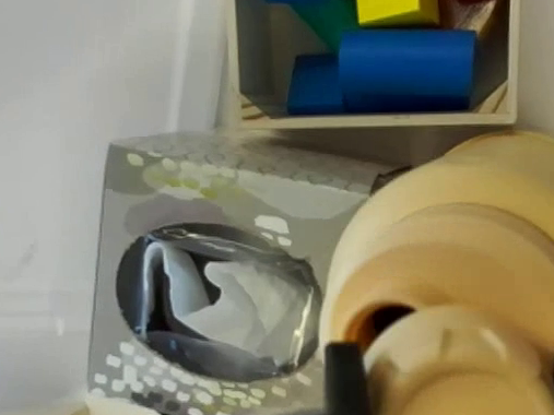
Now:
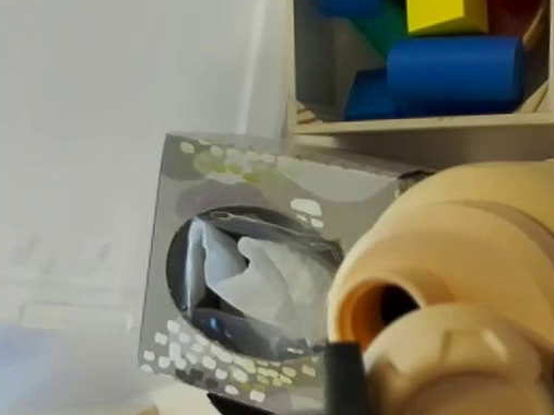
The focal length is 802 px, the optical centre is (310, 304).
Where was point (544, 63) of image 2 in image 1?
[503, 61]
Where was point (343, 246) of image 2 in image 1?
[314, 263]
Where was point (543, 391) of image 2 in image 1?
moved
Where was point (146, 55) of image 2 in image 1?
[67, 40]
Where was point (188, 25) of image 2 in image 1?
[112, 6]
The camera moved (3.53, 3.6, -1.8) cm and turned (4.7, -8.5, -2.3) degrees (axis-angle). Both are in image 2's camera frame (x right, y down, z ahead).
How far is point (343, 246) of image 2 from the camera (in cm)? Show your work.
Match in image 1: (314, 263)
Lens distortion: small
Without the rotation = (314, 263) rotated by (-4.7, 8.5, 2.3) degrees = (434, 331)
Parallax in x = 434 - 343 = 91 px
Pixels from centre = 434 - 310 = 124 px
Depth = (focal length × move right - pixels from centre × move ahead) / parallax = (802 × 3.53 - 124 × (-1.8)) / 91 = (2831.06 - (-223.2)) / 91 = 3054.26 / 91 = 33.6 cm
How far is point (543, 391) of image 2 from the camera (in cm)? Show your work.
Match in image 1: it moved, so can't triangulate
Depth ≈ 16.0 cm
